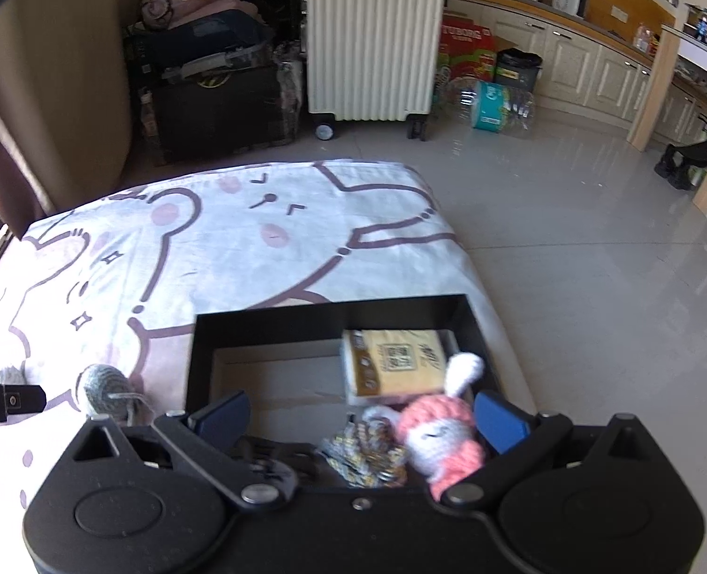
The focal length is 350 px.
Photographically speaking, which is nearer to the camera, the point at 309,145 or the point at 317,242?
the point at 317,242

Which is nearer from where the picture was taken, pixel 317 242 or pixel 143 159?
pixel 317 242

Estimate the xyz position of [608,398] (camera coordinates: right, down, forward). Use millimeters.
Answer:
(412, 174, 432)

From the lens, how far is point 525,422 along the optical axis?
83mm

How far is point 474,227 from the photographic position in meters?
0.689

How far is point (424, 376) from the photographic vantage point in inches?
9.46

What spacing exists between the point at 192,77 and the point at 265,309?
829 millimetres

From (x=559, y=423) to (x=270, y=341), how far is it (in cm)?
21.9

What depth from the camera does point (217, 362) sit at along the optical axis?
0.258m

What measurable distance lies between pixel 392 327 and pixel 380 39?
2.671 ft

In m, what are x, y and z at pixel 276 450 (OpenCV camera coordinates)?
(-0.052, 0.107, 0.209)

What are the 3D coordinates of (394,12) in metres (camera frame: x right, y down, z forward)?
(0.095, -0.692, 0.670)

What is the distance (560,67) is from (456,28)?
2.235 ft

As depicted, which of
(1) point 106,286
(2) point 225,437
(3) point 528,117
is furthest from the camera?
(3) point 528,117

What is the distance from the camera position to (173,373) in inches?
10.63

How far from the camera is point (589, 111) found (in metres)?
1.355

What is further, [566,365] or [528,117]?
[528,117]

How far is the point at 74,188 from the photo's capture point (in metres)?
0.535

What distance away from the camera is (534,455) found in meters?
0.062

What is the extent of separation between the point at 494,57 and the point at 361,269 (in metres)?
1.175

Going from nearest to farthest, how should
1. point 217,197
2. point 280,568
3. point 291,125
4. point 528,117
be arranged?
point 280,568 → point 217,197 → point 291,125 → point 528,117

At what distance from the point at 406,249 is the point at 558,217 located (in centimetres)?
58.5

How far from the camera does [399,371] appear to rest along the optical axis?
0.787 ft
